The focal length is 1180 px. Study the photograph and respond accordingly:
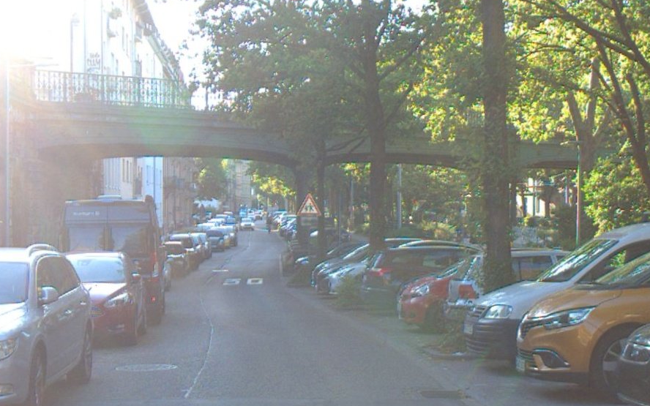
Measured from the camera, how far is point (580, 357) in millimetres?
11484

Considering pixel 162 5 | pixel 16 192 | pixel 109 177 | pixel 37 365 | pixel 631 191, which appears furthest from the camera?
pixel 109 177

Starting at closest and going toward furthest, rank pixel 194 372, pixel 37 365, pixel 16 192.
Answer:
pixel 37 365, pixel 194 372, pixel 16 192

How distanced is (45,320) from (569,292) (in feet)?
17.4

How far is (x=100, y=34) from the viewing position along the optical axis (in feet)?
202

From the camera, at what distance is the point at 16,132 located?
135ft

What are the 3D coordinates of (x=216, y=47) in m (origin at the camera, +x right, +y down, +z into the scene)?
(-2.31, -3.16, 25.22)

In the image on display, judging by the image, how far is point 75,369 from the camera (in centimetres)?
1263

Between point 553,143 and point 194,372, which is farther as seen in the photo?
point 553,143

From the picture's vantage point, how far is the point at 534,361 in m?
12.2

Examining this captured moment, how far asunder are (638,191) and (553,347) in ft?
98.0

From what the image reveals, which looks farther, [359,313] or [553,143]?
[553,143]

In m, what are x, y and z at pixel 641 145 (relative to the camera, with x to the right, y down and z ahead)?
(9.85, -1.68, 36.89)

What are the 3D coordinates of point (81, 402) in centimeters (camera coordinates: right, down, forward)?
(-238, 186, 1150)

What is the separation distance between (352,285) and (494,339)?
14.9 m

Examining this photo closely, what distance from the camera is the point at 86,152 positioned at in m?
52.9

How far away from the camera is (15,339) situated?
33.0 ft

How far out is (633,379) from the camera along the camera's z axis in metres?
9.71

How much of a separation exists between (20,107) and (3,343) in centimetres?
3324

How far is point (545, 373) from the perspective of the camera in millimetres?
11669

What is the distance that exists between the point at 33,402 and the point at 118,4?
6565 cm

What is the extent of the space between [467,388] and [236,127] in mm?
37406

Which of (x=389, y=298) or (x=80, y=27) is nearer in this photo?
(x=389, y=298)
